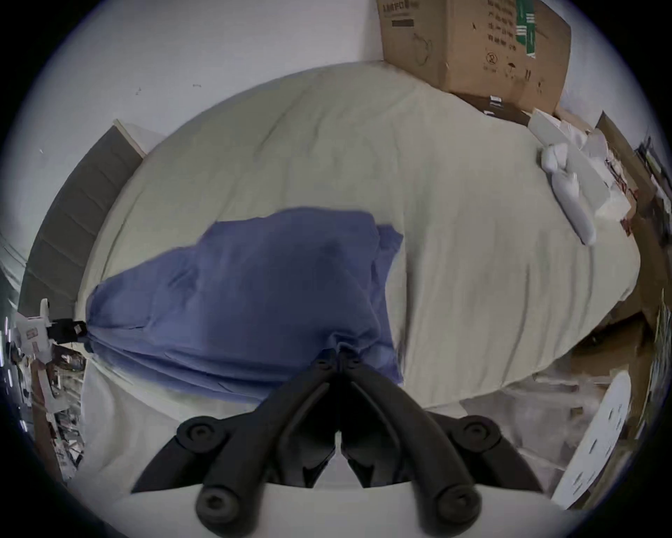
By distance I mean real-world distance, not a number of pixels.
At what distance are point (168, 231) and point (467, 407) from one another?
445 millimetres

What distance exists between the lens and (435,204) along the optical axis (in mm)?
183

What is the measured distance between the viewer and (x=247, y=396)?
0.132 metres

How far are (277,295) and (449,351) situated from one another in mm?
149

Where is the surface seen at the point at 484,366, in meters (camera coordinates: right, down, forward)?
(0.118, 0.077, 0.117)

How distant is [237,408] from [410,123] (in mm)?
434

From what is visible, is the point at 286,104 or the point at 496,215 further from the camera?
the point at 286,104

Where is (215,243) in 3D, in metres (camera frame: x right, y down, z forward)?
(-0.140, -0.030, 0.203)

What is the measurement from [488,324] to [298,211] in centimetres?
21.2

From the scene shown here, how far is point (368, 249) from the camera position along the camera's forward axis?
0.167 m

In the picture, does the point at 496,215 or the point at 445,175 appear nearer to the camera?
the point at 496,215

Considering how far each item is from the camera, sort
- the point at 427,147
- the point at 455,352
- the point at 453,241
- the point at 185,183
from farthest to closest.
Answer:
the point at 185,183
the point at 427,147
the point at 453,241
the point at 455,352

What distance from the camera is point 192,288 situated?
18.6 cm

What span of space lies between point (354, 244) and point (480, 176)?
0.643 feet

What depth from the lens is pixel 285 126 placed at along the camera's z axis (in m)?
0.307

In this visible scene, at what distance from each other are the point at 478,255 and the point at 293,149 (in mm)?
283

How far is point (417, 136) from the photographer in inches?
9.35

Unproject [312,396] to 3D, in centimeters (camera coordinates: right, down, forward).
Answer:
(-0.9, 4.9, 6.7)

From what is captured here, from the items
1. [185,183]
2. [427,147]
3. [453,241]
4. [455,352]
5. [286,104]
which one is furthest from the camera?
[286,104]

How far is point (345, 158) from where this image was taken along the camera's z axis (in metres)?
0.233

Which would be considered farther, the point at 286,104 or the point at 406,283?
the point at 286,104

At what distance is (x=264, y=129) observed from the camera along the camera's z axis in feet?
1.063

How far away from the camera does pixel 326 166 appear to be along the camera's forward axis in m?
0.232
